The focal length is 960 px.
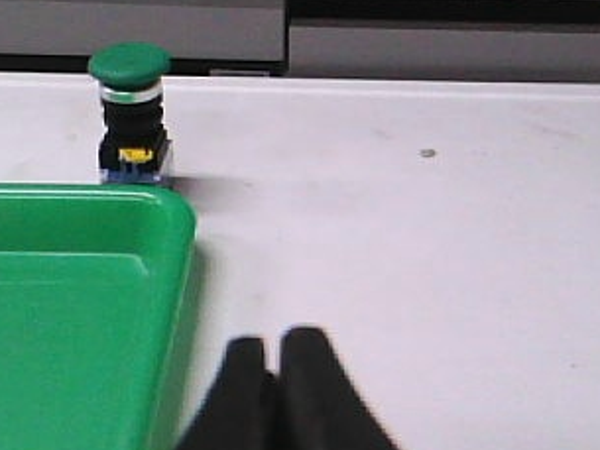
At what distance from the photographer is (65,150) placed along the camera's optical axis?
52.3cm

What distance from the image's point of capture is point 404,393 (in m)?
0.370

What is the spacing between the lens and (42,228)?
0.439m

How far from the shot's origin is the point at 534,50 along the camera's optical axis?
1.939ft

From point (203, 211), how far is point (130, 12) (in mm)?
180

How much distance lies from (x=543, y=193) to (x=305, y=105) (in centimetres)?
15.6

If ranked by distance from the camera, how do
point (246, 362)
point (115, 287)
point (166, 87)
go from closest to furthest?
point (246, 362) → point (115, 287) → point (166, 87)

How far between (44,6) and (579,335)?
1.256ft

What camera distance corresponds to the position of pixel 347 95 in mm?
580

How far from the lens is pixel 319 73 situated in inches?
23.98

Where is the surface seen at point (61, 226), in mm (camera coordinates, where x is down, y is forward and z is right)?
(1, 439, -108)

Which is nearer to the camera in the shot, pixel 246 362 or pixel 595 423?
pixel 246 362

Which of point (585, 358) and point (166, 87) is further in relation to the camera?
point (166, 87)

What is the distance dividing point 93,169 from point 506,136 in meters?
0.227

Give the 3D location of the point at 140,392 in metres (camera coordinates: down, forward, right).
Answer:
(0.058, 0.340, -0.055)

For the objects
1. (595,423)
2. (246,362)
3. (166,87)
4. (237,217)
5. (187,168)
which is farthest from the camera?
(166,87)

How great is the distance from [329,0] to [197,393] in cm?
30.0

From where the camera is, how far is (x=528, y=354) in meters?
0.388

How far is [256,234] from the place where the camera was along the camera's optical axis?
458mm

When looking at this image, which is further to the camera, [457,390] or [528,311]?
[528,311]

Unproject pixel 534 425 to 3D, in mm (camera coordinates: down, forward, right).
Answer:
(72, 357, 84)

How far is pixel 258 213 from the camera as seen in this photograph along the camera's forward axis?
1.554ft

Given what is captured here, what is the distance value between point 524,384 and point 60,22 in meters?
0.377
